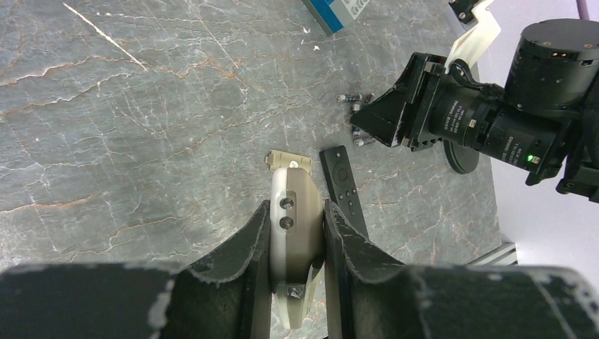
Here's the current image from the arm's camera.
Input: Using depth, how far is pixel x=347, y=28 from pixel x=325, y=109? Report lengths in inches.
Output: 5.3
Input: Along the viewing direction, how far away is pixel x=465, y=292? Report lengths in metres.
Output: 0.032
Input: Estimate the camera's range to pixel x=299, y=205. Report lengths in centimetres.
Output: 11.7
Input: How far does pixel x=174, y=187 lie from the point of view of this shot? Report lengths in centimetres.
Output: 26.6
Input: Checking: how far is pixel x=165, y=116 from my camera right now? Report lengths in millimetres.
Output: 267
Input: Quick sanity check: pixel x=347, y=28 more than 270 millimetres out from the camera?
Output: Yes.
